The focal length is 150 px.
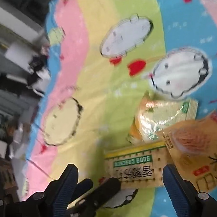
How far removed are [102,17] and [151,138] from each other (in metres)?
0.419

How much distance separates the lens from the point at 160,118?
17.6 cm

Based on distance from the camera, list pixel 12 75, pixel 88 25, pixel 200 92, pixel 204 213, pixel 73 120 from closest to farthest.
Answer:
1. pixel 204 213
2. pixel 200 92
3. pixel 73 120
4. pixel 88 25
5. pixel 12 75

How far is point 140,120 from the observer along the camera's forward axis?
195mm

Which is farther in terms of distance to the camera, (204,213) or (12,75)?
(12,75)

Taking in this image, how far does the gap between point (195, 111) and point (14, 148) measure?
112.0cm

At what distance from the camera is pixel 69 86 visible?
421 millimetres

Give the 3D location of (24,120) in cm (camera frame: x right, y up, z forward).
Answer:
(-121.4, -13.9, 189.2)

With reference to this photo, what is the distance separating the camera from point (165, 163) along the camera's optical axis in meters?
0.149

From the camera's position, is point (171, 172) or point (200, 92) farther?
point (200, 92)

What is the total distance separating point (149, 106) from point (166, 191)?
0.112m

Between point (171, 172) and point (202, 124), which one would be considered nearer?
point (171, 172)

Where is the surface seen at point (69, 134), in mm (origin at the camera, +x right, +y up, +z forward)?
(-87, -56, 324)

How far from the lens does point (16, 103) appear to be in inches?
73.12

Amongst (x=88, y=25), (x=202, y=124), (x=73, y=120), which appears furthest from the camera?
(x=88, y=25)

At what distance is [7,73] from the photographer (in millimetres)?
1099

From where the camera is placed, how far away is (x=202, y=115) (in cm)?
16.6

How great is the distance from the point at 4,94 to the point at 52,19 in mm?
1679

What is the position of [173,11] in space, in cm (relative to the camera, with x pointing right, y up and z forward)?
(15.9, 26.1, 30.3)

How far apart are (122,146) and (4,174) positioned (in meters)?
0.172

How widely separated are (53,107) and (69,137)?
5.58 inches

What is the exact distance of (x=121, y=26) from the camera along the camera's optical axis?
15.70 inches

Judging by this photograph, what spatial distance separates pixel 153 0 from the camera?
33.4 centimetres
